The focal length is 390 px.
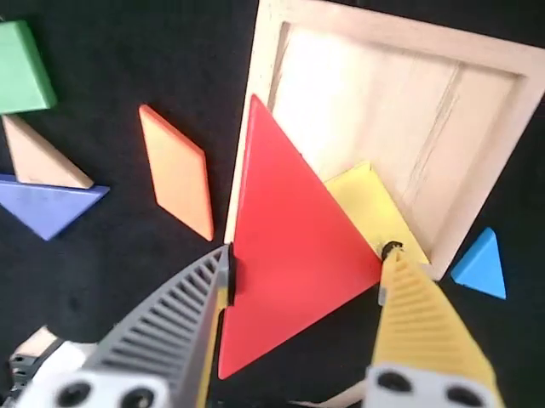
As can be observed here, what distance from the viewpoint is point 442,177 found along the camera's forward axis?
0.183m

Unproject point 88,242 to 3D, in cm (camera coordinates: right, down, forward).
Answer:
(-9.5, 2.4, 21.2)

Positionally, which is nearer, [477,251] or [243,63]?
[243,63]

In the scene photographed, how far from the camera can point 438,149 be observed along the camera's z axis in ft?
0.579

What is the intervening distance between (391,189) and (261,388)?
0.568 ft

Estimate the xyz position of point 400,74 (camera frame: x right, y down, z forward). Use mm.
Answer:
(57, -52, 161)

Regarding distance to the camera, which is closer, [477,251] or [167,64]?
[167,64]

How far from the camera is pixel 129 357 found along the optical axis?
0.269 feet

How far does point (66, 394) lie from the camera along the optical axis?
7.1cm

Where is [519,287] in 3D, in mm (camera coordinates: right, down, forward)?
(141, 49, 214)

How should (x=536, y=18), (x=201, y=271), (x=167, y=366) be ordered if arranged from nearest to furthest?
1. (x=167, y=366)
2. (x=201, y=271)
3. (x=536, y=18)

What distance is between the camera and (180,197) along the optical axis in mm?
190

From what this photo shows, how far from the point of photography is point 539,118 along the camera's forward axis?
168mm

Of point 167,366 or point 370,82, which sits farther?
point 370,82

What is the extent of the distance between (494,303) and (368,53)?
0.161 meters

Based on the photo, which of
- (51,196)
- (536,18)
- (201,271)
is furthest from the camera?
(51,196)

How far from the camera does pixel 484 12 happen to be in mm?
149

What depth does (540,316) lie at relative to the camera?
224 millimetres

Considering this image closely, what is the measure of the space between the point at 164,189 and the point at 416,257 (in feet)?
0.441

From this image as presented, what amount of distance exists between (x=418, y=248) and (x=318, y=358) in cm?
10.2

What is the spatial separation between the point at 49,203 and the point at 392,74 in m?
0.172

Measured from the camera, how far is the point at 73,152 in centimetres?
18.6

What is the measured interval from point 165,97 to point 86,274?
118 mm
